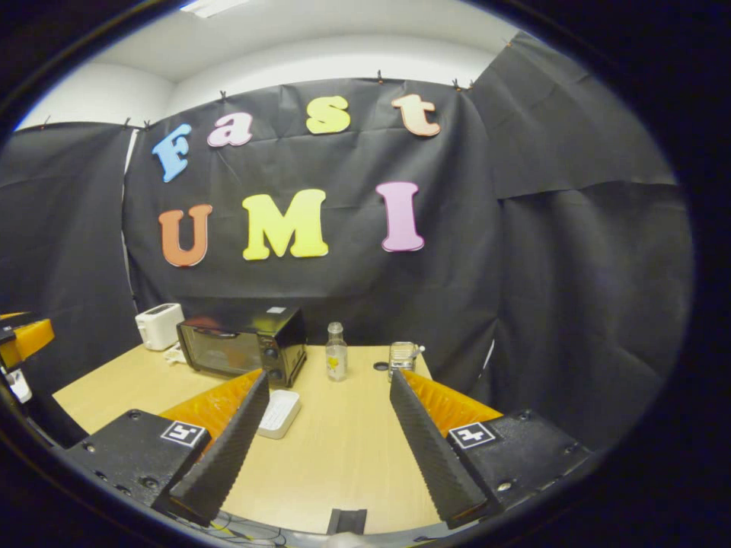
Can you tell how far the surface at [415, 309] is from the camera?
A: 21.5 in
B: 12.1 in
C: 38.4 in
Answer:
C
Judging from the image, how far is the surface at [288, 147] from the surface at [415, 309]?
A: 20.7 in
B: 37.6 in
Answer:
B
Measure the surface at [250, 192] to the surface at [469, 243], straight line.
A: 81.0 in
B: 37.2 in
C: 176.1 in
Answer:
B
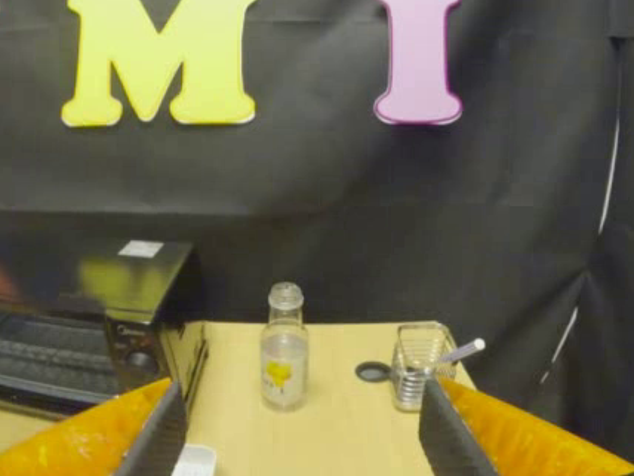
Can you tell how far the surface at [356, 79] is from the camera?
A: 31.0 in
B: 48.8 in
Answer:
A
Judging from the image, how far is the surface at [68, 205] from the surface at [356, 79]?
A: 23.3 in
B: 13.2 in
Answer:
A
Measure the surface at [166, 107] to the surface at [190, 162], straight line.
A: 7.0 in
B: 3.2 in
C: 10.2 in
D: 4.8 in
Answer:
D
